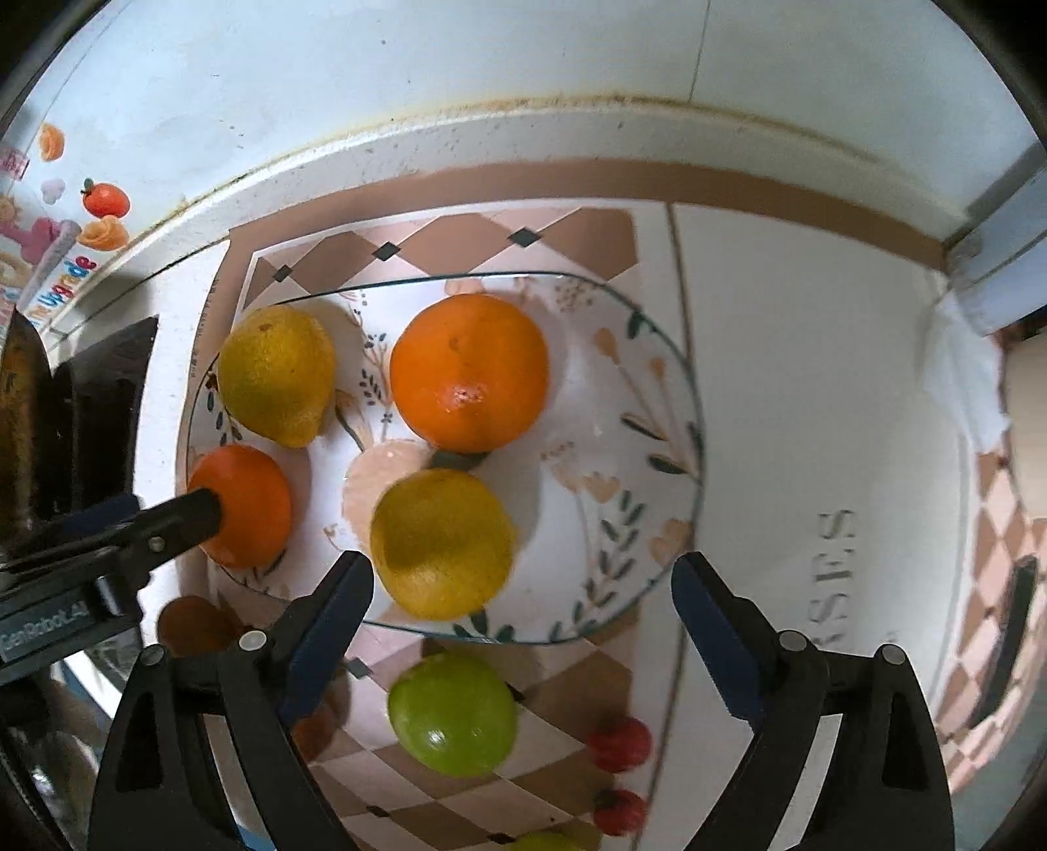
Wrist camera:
[INFO] the mandarin at pixel <470, 361>_width: 6.0 centimetres
[INFO] range to the small red fruit at pixel <623, 745>: 14.2 centimetres
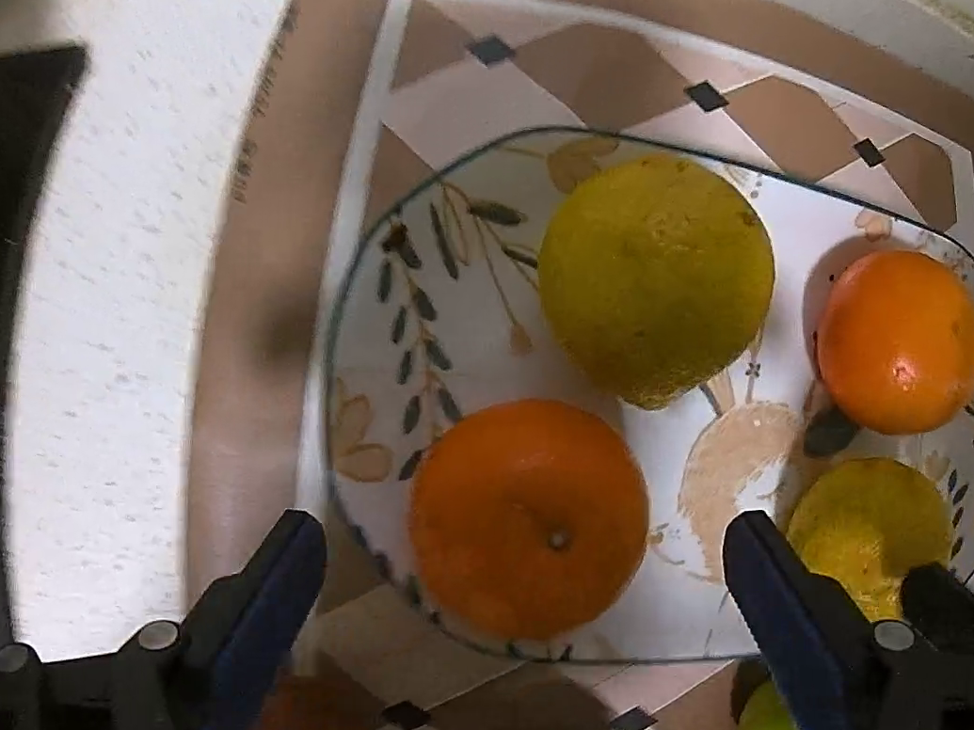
[INFO] the orange at pixel <530, 500>_width: 5.8 centimetres
[INFO] range to the patterned plate: 16.9 centimetres
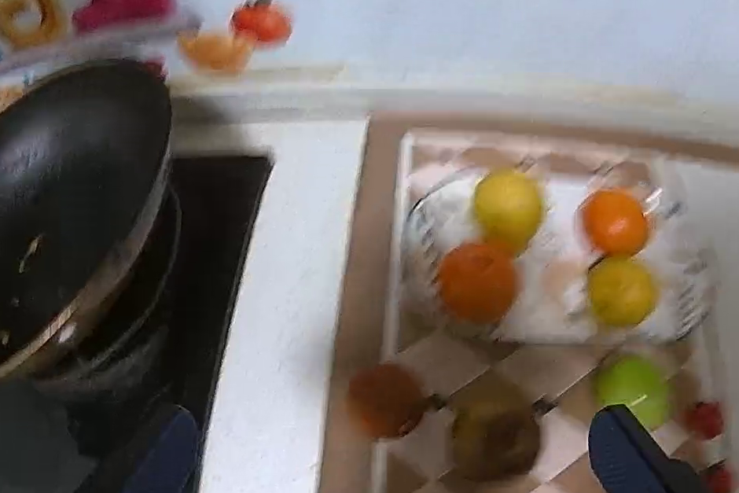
[INFO] range to the orange at pixel <476, 281>: 33.8 centimetres
